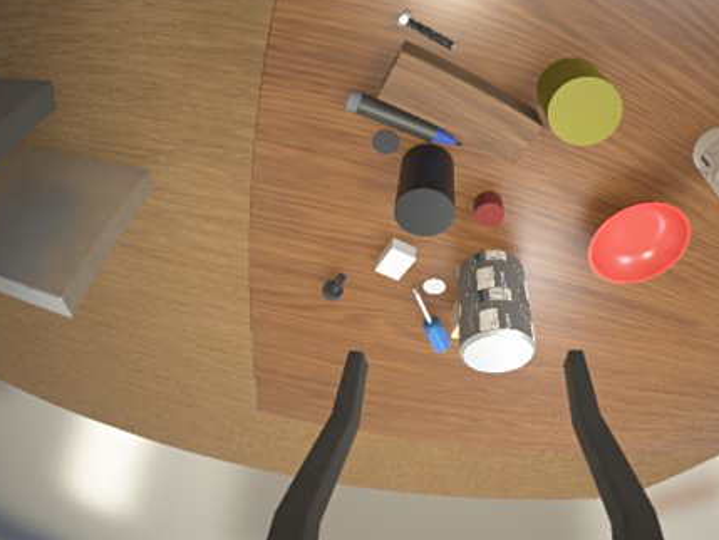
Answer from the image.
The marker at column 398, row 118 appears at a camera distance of 0.310 m.
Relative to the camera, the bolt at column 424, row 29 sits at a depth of 0.260 m.
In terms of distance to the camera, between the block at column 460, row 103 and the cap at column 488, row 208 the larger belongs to the cap.
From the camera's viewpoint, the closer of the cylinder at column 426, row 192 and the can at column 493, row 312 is the cylinder.
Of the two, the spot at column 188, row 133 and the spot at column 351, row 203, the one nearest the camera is the spot at column 351, row 203.
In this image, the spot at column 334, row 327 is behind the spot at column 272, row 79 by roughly 0.244 m.
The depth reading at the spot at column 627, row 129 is 0.287 m.
